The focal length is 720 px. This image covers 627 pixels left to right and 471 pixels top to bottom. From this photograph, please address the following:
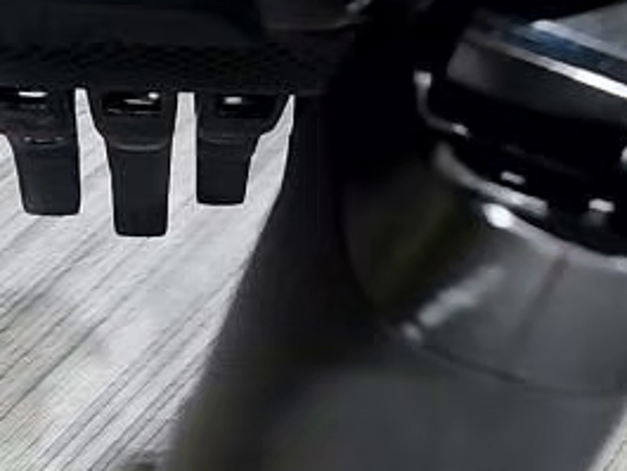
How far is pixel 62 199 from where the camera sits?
0.141 meters

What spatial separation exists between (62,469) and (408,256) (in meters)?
0.582

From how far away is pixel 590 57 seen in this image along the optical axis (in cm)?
6.7

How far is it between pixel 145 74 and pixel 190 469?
0.052 meters

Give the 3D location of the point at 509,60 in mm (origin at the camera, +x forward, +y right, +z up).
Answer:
(67, 17, 16)

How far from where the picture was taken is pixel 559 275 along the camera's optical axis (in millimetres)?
67

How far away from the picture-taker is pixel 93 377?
59.8cm

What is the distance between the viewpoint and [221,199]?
6.70 inches

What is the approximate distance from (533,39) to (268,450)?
0.053 metres

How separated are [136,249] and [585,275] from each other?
0.592m

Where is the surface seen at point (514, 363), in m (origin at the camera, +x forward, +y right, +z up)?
(0.072, 0.019, -0.012)

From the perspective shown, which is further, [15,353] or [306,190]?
[15,353]

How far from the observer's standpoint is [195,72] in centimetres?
7.9

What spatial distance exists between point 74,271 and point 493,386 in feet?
1.888

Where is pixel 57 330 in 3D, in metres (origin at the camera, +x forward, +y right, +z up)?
(0.590, -0.216, -0.080)

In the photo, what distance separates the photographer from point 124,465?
598 mm

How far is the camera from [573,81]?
68 mm

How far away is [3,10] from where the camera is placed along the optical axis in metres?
0.066

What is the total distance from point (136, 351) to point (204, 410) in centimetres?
54.6
